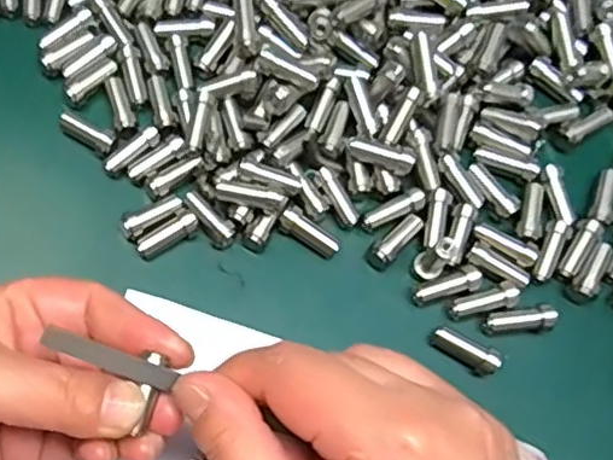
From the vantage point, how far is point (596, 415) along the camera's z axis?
304 millimetres

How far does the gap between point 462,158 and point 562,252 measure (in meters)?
0.06

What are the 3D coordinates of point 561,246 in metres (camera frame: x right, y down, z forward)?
(0.104, 0.009, 0.320)

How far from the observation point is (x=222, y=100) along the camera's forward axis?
31.5cm

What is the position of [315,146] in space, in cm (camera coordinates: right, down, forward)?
(0.2, -3.4, 31.4)

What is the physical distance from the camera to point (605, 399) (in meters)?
0.31

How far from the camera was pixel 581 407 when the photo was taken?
303 millimetres

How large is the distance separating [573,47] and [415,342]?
0.15m

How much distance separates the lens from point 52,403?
194mm

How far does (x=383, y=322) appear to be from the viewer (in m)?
0.30

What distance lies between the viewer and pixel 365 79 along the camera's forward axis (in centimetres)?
33.0

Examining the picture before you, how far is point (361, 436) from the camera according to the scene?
18.4cm

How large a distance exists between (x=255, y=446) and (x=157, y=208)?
129 mm

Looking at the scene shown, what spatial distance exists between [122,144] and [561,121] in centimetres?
19.2

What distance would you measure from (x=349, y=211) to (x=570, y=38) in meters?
0.13

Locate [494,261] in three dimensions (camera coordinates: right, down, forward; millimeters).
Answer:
(75, 15, 308)

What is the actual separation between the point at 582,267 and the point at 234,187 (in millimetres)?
148

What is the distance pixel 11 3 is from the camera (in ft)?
1.05
